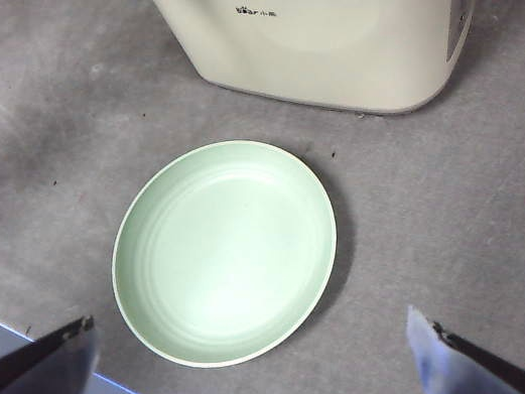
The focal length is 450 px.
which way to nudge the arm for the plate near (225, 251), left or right left
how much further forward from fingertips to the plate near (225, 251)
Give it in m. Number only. 0.247
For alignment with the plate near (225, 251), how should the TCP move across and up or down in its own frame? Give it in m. left by 0.028, down by 0.078
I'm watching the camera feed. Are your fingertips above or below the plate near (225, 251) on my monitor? below
